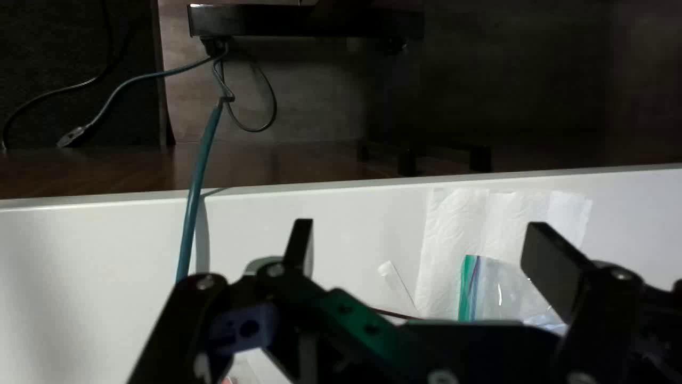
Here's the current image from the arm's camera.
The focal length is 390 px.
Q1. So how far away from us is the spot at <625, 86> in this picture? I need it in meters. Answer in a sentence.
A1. From the viewpoint of this photo, the spot at <625, 86> is 1.434 m away.

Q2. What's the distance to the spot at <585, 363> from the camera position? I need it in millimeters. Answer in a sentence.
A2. Relative to the camera, the spot at <585, 363> sits at a depth of 73 mm.

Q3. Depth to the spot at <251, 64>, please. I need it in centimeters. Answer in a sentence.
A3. From the viewpoint of this photo, the spot at <251, 64> is 111.6 cm away.

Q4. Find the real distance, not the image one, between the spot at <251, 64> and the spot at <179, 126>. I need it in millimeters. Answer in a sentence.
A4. The distance separating the spot at <251, 64> and the spot at <179, 126> is roughly 266 mm.

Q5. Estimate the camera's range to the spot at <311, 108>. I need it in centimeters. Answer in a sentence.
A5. The distance between the lens and the spot at <311, 108> is 118.9 cm.

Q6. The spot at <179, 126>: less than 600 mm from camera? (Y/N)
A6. N

